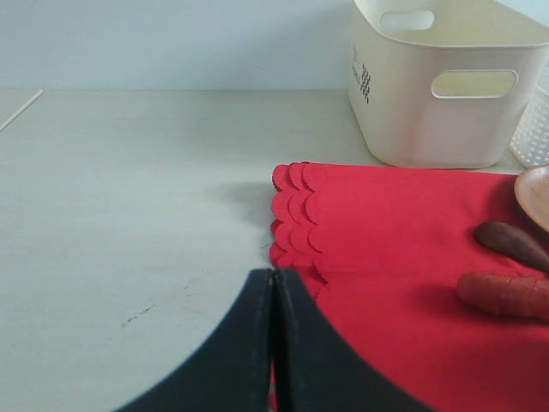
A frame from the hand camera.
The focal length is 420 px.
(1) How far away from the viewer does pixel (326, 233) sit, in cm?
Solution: approximately 38.3 cm
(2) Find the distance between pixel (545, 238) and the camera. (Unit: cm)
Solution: approximately 37.6 cm
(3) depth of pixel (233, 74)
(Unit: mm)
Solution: approximately 654 mm
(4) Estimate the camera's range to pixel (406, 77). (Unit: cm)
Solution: approximately 41.5 cm
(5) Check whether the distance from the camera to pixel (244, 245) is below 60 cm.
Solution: yes
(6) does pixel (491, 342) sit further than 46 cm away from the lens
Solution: no
